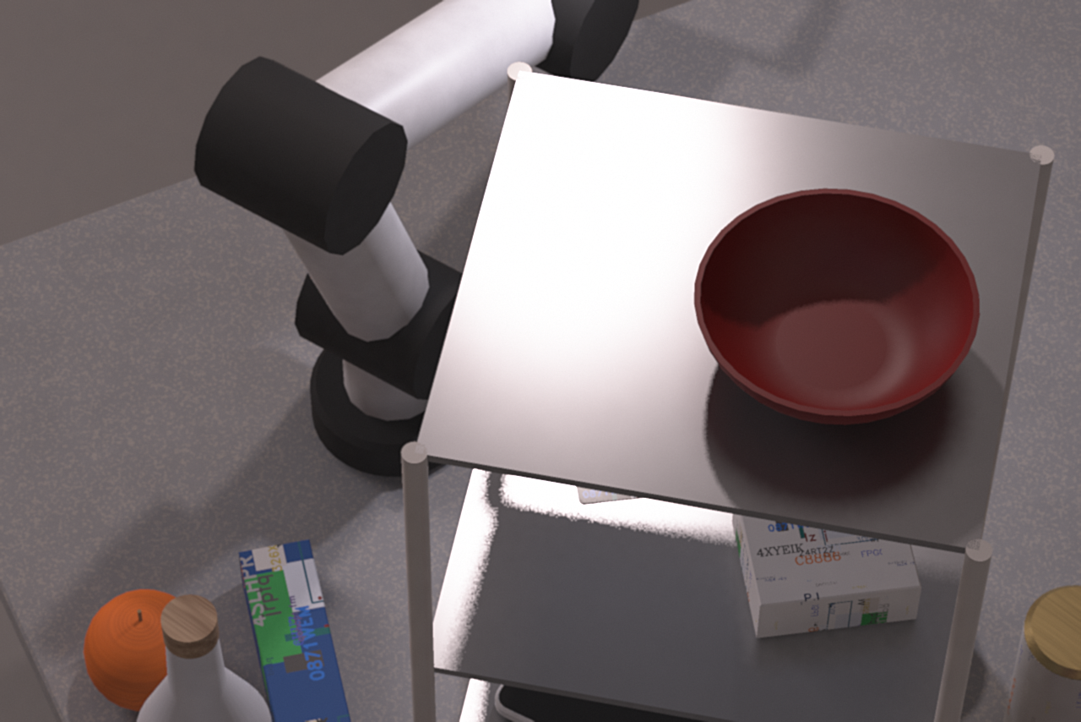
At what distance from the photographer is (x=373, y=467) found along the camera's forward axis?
7.656ft

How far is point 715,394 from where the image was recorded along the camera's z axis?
5.546 feet

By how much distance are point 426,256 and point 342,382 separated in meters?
0.118

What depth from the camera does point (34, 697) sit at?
3.099m

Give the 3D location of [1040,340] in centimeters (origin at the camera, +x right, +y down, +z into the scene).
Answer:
(33.4, -1.4, 241.5)

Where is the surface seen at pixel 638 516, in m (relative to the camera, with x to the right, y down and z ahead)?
(0.051, 0.081, 1.873)

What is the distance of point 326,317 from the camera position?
226.1 cm

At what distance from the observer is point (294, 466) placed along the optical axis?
2.350 metres

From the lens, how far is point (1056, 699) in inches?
84.34

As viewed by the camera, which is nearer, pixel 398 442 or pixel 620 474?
pixel 620 474

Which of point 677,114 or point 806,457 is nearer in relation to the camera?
point 806,457

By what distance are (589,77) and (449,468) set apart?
28.2cm

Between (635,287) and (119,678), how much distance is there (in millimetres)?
599

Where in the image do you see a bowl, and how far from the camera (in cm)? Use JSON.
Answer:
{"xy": [836, 305], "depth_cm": 171.7}

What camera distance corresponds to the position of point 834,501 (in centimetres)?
165.5

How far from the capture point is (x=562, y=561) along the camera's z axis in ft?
6.091

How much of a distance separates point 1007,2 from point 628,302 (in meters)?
0.948

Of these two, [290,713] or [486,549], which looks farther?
[290,713]
